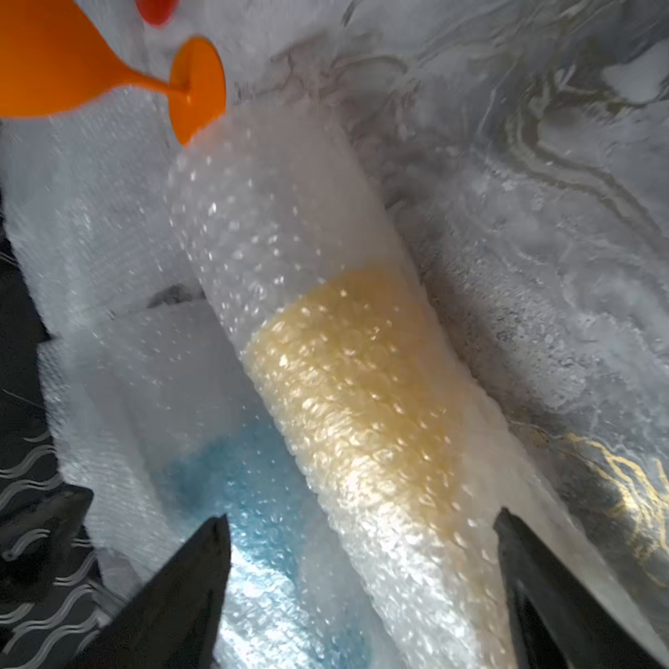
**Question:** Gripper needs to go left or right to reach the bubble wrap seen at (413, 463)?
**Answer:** For the bubble wrap seen at (413, 463), it's right.

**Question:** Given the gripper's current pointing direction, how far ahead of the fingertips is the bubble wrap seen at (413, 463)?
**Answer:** Close to 1.8 in.

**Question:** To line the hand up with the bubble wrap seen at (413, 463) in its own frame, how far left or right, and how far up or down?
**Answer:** The gripper should go 0.6 in to the right and 0.8 in down.

